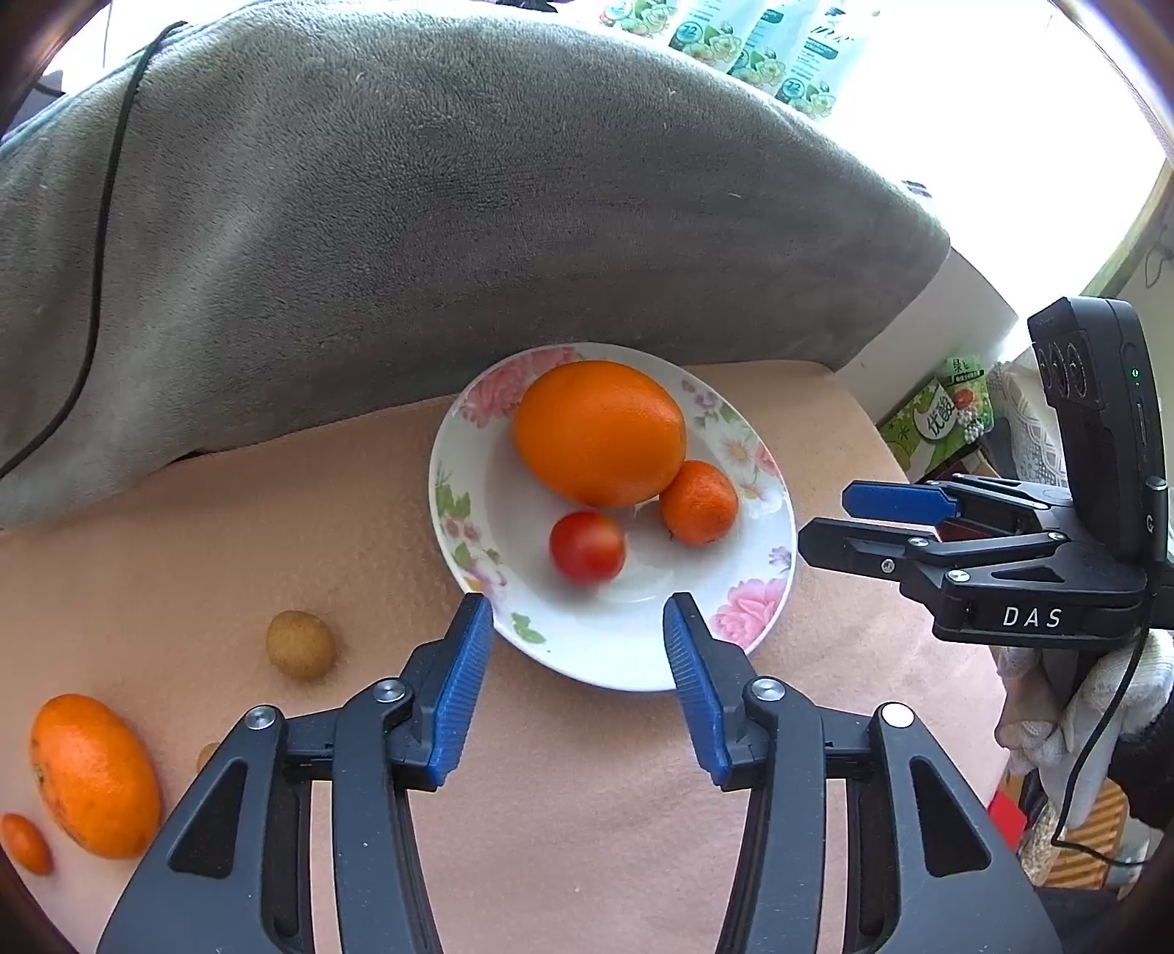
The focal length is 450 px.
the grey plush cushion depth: 3.9 inches.
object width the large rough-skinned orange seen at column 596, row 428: 2.8 inches.
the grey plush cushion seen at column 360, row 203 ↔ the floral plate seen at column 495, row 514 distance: 5.2 inches.
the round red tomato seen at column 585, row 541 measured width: 1.2 inches.
